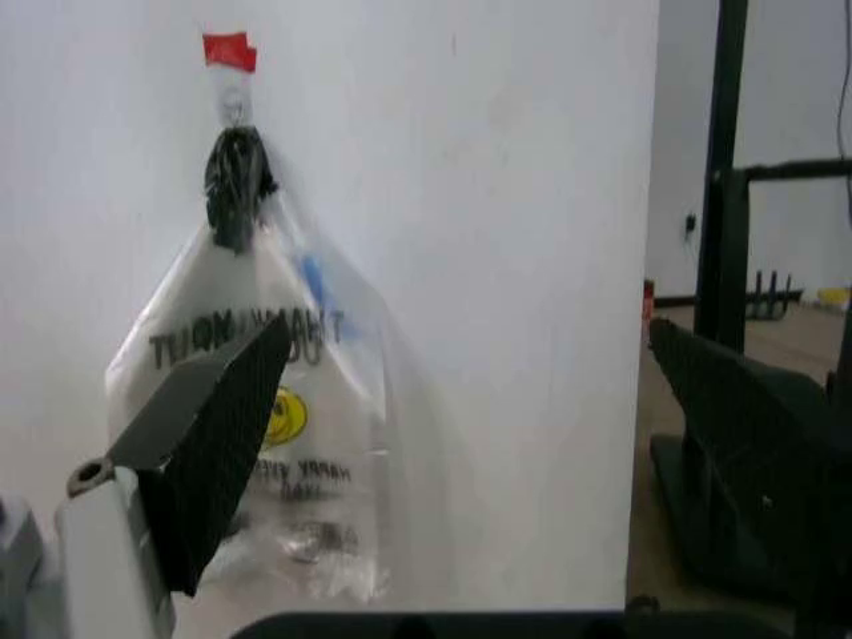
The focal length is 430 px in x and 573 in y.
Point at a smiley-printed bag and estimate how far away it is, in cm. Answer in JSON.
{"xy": [256, 265], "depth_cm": 51.3}
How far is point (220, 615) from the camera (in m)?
0.604
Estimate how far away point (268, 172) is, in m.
0.496
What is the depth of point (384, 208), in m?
0.530
